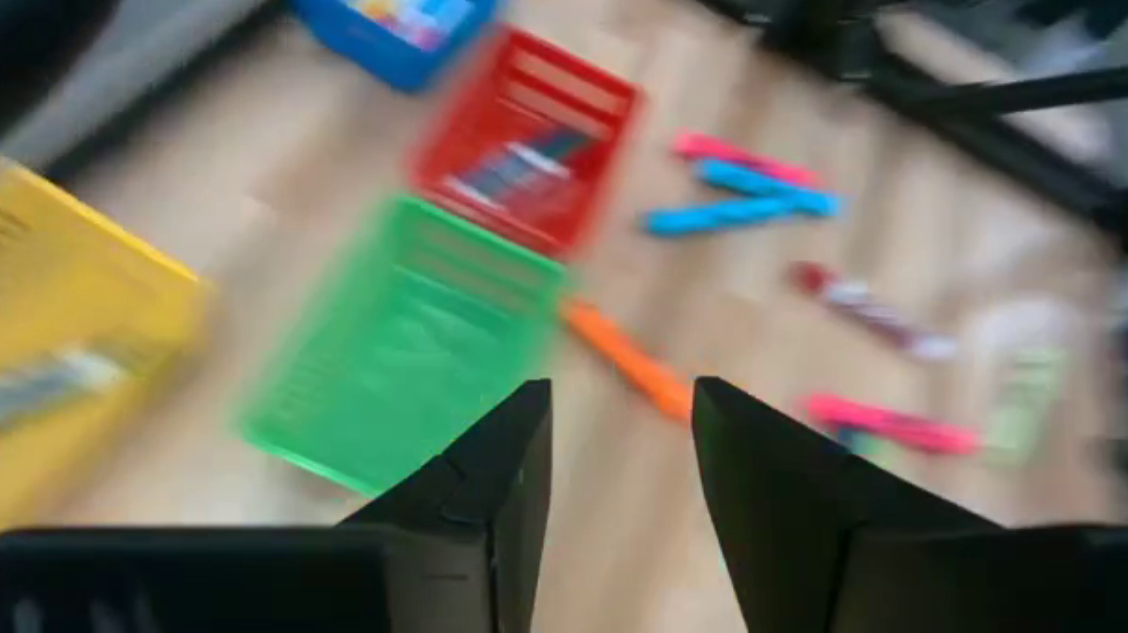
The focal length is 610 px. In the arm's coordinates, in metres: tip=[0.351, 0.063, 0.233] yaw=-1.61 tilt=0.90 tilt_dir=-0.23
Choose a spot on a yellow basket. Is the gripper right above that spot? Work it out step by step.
Yellow basket: pixel (88, 304)
Spot straight below the gripper: (483, 569)
Offset right in the picture ≈ -0.218 m
Offset up in the picture ≈ 0.118 m
Picture right, in the arm's axes = (cos(yaw), sin(yaw)) = (cos(-1.61), sin(-1.61)) = (-0.039, -0.999)
Picture up, in the arm's axes = (-sin(yaw), cos(yaw)) = (0.999, -0.039)
Move = offset right × picture right + offset up × picture up = -0.218 × (-0.039, -0.999) + 0.118 × (0.999, -0.039) = (0.126, 0.213) m
New position = tip + move = (0.351, 0.063) + (0.126, 0.213) = (0.477, 0.276) m
Length of the move = √(0.126² + 0.213²) = 0.247 m
Lined up (within 0.02 m)? 0.247 ≥ 0.02, so no
